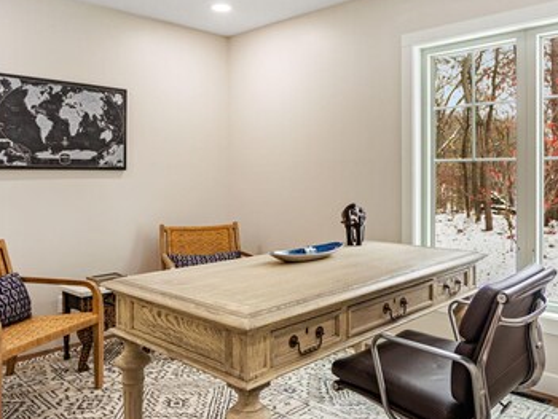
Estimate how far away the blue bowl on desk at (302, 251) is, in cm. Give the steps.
Edges: (272, 257), (343, 245)
Real size: about 32.7 cm
Size in the image = sqrt((343 - 272)^2 + (257 - 245)^2) = 72 px
Focal length: about 500 px
Depth = focal length * real size / size in the image = 500 * 32.7 / 72 = 227.1 cm
